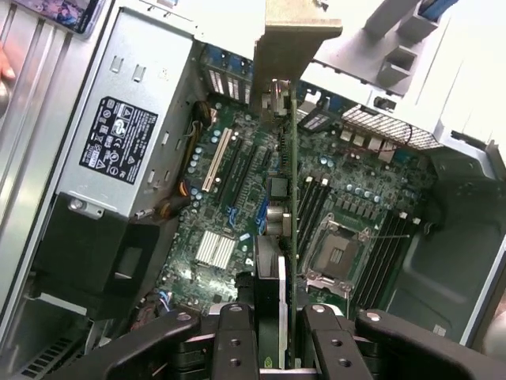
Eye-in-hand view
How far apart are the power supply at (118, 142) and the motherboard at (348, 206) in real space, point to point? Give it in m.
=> about 0.294 m
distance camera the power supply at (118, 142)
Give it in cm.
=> about 26.6 cm
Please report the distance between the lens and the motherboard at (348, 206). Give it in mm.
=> about 419 mm
